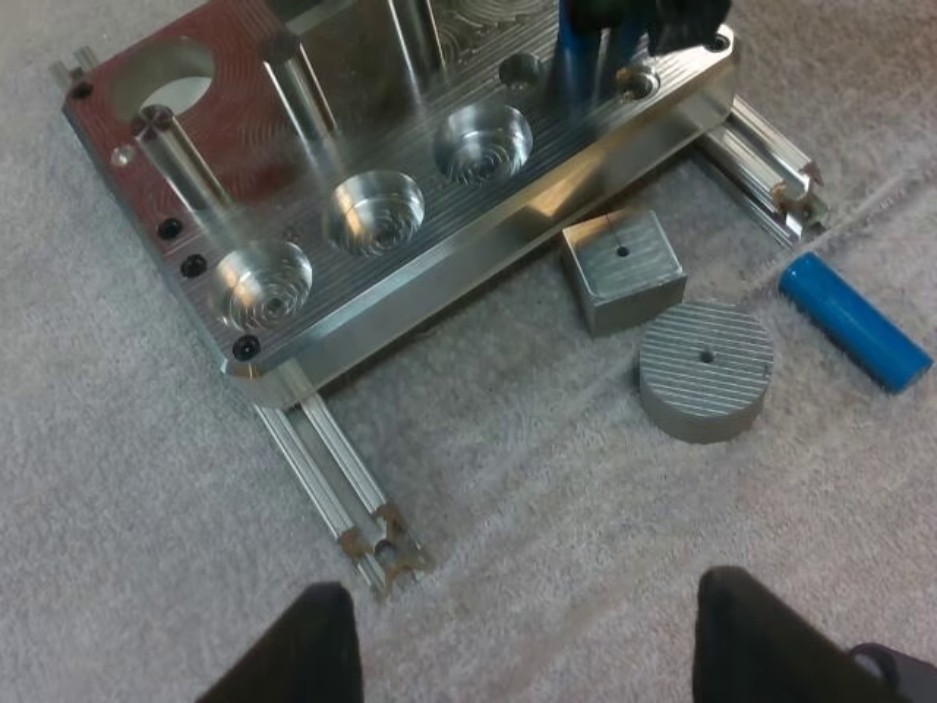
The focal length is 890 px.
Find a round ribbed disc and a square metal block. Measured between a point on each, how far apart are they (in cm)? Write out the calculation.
Round ribbed disc: pixel (707, 352), depth: about 33.7 cm
Square metal block: pixel (625, 271), depth: about 35.5 cm
Difference across the image: about 4.3 cm
Depth difference = 35.5 - 33.7 = 1.8 cm
Straight-line distance = sqrt(difference across the image^2 + depth difference^2) = sqrt(4.3^2 + 1.8^2) = 4.7 cm
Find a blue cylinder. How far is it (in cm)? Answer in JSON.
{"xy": [864, 333], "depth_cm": 34.6}
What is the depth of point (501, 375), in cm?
37.6
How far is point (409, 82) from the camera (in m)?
0.376
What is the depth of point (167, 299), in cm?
41.5
